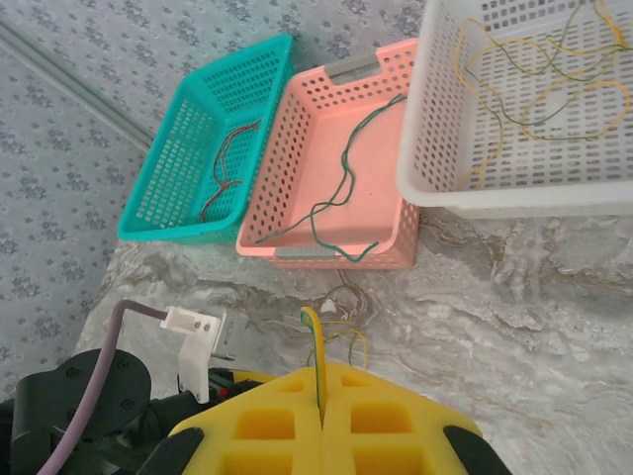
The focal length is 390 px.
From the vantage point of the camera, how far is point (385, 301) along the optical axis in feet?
1.433

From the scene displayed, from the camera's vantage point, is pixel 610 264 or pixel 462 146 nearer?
pixel 610 264

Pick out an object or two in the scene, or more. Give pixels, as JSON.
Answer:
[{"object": "yellow-green cable", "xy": [317, 335]}]

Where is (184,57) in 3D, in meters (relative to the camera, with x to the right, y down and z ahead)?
(-0.248, -0.334, 0.712)

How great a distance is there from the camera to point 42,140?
2.460 ft

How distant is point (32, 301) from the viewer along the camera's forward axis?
71.0cm

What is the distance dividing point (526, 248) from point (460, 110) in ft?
0.631

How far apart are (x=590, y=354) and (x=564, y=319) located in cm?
3.4

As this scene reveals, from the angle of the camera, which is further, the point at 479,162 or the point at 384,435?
the point at 479,162

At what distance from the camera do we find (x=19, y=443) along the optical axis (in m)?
0.195

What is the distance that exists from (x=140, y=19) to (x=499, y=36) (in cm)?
57.2

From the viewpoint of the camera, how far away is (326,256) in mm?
406

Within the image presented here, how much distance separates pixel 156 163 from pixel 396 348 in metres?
0.499

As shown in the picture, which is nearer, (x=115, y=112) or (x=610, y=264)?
(x=610, y=264)

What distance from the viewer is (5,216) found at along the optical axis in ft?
2.256

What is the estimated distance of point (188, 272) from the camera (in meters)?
0.635

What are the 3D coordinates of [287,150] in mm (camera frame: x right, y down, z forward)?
(-45, -128, 567)

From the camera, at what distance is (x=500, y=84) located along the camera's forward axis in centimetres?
47.8
